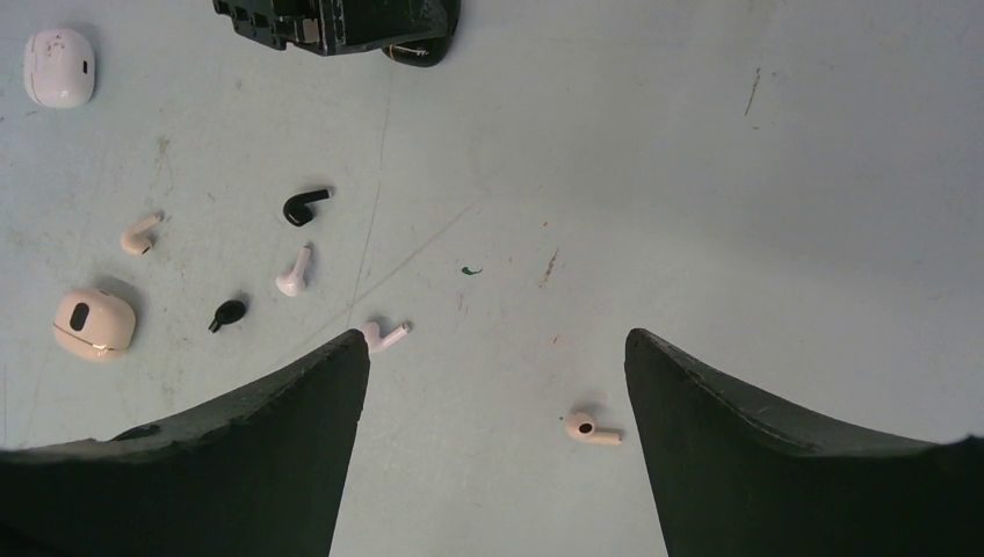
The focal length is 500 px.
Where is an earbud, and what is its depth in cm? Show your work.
Pixel: (298, 215)
Opposite edges: (288, 221), (320, 189)
Apparent size = √((320 - 288)² + (221 - 189)²) = 45 px
Real size ≈ 2.8 cm
Distance = focal length · real size / apparent size = 500 · 2.8 / 45 = 31.1 cm
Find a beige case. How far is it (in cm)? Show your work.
Pixel: (93, 318)
Opposite edges: (57, 313), (131, 337)
Apparent size = √((131 - 57)² + (337 - 313)²) = 78 px
Real size ≈ 5.1 cm
Distance = focal length · real size / apparent size = 500 · 5.1 / 78 = 32.7 cm
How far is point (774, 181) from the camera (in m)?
0.257
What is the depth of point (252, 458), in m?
0.081
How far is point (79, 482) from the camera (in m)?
0.048
